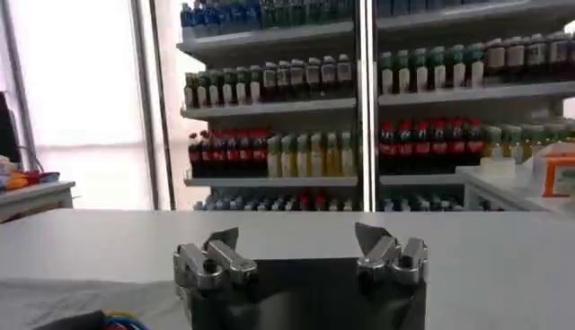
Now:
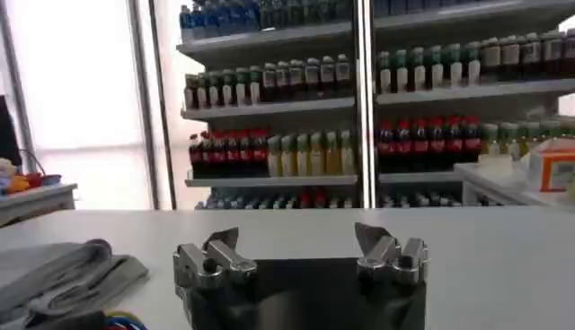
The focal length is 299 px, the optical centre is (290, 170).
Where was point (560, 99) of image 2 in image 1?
[564, 101]
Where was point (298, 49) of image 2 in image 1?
[299, 49]
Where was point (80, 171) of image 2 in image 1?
[79, 169]
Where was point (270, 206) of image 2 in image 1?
[269, 207]
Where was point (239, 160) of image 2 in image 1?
[238, 160]
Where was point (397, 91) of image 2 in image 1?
[399, 91]
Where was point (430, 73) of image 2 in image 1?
[433, 74]
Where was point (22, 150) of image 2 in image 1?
[21, 147]
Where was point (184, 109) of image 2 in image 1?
[184, 108]
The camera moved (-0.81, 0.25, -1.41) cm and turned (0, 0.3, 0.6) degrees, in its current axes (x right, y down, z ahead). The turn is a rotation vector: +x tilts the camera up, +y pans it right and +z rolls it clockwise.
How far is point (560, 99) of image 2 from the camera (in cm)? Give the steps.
Same point in image 1: (564, 101)
Lens distortion: small
With the camera's turn undone = (564, 101) rotated by (0, -0.3, -0.6) degrees = (560, 98)
Parallax in y = 98 - 99 = -1 px, too small to triangulate
Depth: about 146.4 cm
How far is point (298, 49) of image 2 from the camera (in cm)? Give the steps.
Same point in image 1: (299, 49)
Lens distortion: small
With the camera's turn undone = (299, 49) rotated by (0, -0.3, -0.6) degrees = (296, 49)
Parallax in x = 296 - 298 = -2 px, too small to triangulate
Depth: about 155.9 cm
